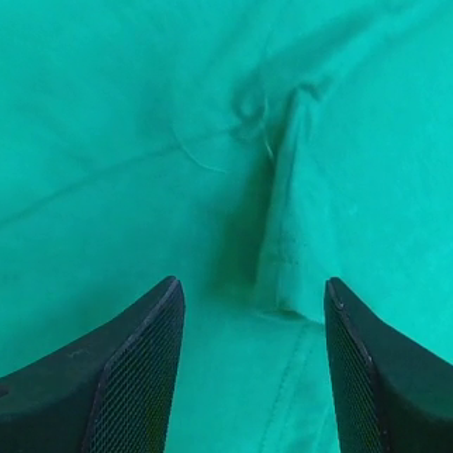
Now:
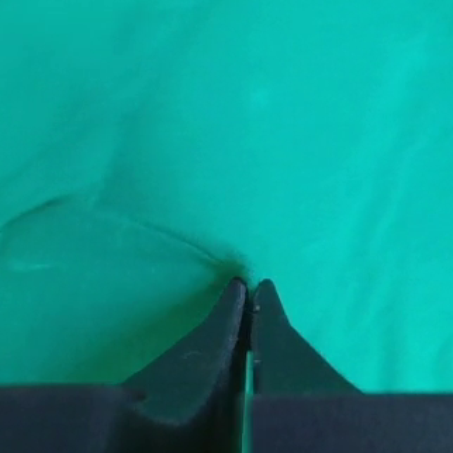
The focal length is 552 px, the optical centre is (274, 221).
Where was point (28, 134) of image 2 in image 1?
[323, 45]
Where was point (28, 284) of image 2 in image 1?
[292, 167]
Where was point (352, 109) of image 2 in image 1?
out of view
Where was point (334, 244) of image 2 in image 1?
out of view
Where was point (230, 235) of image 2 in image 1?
[446, 182]
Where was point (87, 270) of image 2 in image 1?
[335, 172]
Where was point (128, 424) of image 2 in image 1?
on the gripper
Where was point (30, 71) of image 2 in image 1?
out of view
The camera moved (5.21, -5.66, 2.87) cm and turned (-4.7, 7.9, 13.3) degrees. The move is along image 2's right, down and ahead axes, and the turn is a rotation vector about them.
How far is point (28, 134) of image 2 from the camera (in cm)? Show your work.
In image 1: (323, 45)
Lens distortion: small
With the camera's turn undone = (323, 45) rotated by (4.7, -7.9, -13.3) degrees = (199, -4)
Parallax in x = 199 - 28 = 171 px
Pixels from centre = 199 - 274 = -75 px
Depth = (focal length * move right - pixels from centre * move ahead) / parallax = (552 * 5.21 - (-75) * 2.87) / 171 = (2875.92 - (-215.25)) / 171 = 3091.17 / 171 = 18.1 cm
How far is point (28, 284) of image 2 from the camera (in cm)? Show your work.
In image 1: (292, 167)
Lens distortion: small
With the camera's turn undone = (292, 167) rotated by (4.7, -7.9, -13.3) degrees = (198, 127)
Parallax in x = 198 - 28 = 170 px
Pixels from centre = 198 - 274 = -76 px
Depth = (focal length * move right - pixels from centre * move ahead) / parallax = (552 * 5.21 - (-76) * 2.87) / 170 = (2875.92 - (-218.12)) / 170 = 3094.04 / 170 = 18.2 cm
